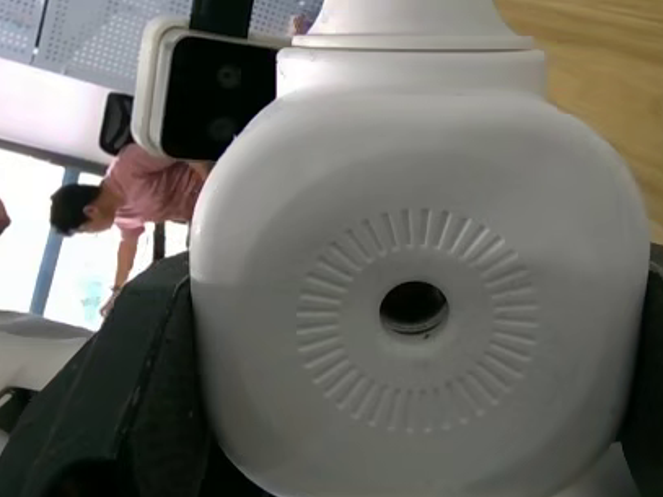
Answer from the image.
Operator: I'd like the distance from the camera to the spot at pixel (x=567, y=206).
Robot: 2.9 inches.
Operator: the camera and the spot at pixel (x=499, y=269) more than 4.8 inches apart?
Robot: No.
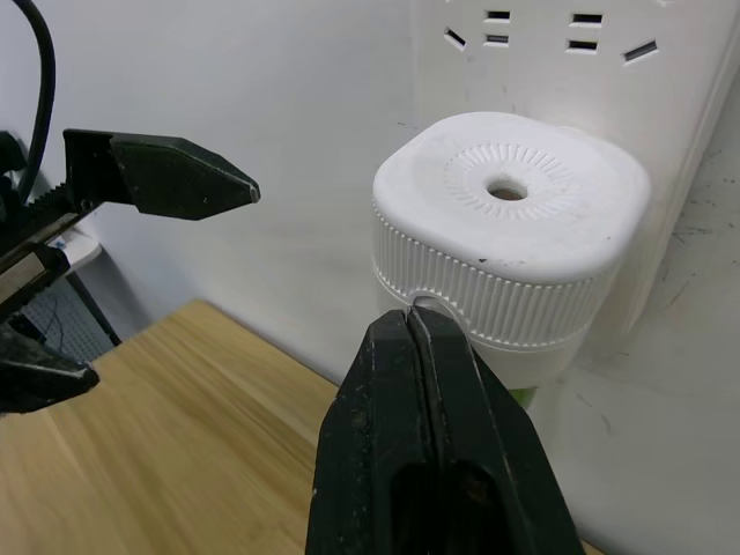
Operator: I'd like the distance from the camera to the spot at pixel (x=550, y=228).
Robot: 3.5 inches.
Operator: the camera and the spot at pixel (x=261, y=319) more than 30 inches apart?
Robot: No.
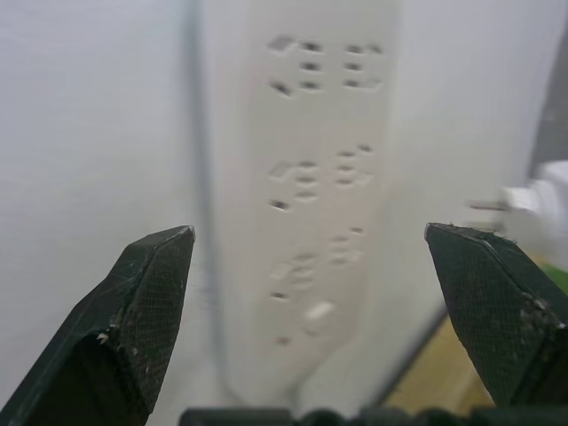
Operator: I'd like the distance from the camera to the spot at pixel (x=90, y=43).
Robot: 3.8 inches.
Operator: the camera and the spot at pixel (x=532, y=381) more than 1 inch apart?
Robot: Yes.
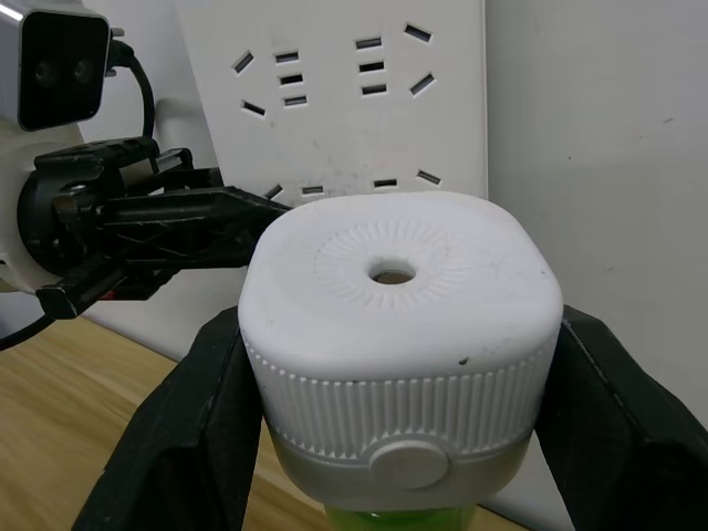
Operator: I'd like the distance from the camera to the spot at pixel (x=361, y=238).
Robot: 3.5 inches.
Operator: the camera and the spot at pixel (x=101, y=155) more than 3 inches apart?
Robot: Yes.
